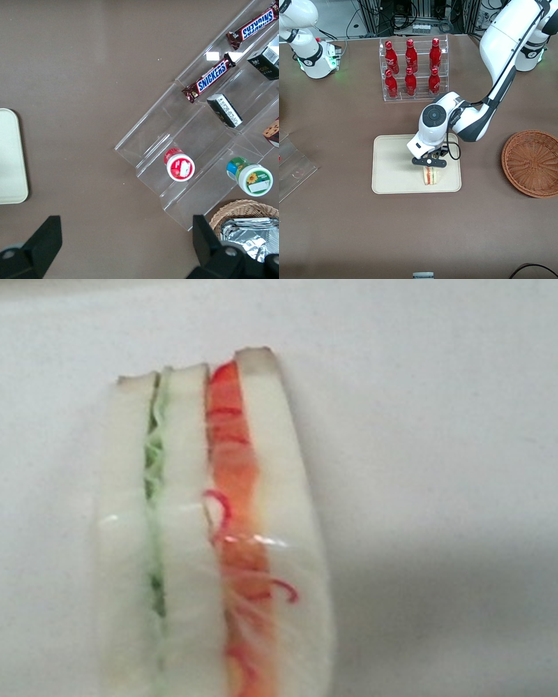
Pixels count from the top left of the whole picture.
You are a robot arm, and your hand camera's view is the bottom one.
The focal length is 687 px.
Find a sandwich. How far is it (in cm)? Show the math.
Location: (210, 658)
Edge pixels: (103, 679), (331, 666)
Apparent span = sqrt((331 - 103)^2 + (679 - 666)^2) = 228 px
Real span ≈ 4.4 cm
Distance = focal length * real span / apparent span = 687 * 4.4 / 228 = 13.3 cm
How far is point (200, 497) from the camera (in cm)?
13.9
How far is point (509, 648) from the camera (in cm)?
21.8
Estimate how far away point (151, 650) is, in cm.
13.2
